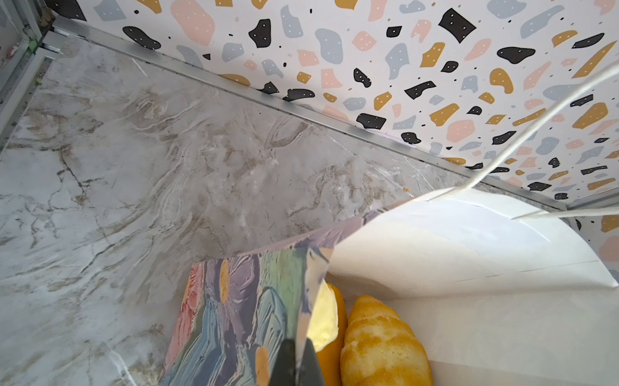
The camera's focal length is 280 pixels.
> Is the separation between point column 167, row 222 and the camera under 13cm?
no
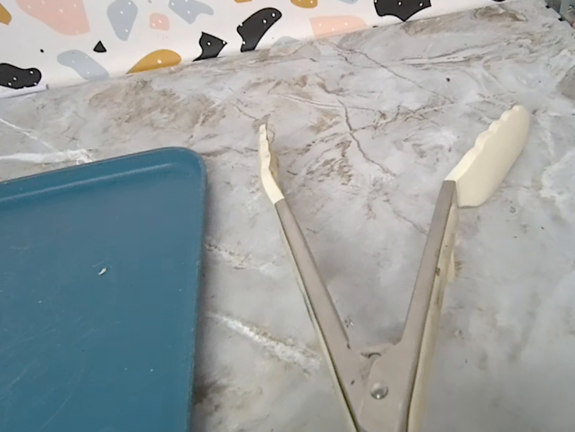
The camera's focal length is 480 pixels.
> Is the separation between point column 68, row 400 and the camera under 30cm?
yes
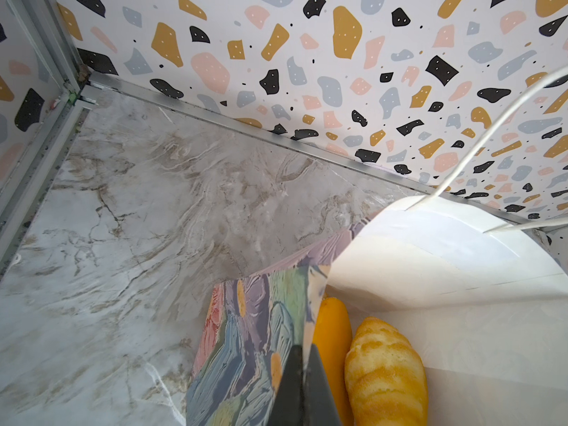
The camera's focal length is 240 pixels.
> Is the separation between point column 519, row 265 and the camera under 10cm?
no
